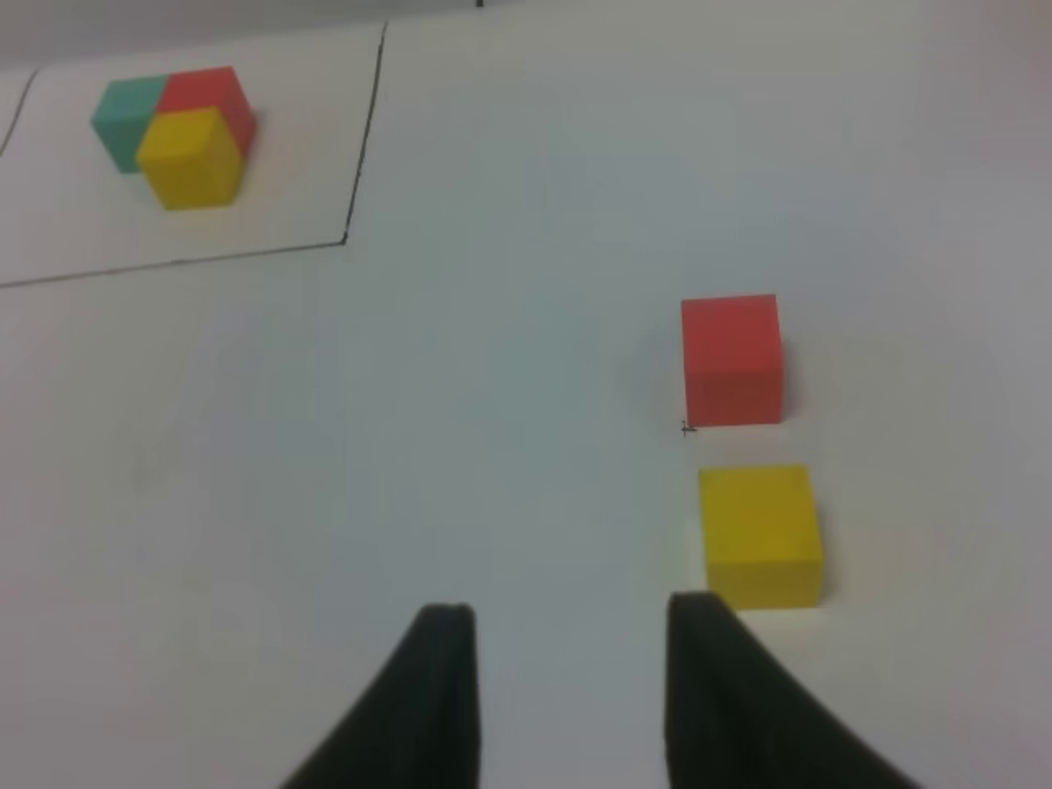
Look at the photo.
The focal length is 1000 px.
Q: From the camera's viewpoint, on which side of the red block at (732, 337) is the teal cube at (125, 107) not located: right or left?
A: Right.
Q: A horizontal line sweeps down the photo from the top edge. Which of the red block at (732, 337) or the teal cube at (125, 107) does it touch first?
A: The teal cube.
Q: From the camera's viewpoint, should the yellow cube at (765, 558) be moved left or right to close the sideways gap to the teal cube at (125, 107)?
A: Left.
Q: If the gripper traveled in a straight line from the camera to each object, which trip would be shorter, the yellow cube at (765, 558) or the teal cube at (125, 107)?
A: The yellow cube.
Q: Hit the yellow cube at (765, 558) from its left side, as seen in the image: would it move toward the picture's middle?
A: No.
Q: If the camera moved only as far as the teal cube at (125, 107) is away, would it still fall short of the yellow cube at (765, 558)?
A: No.
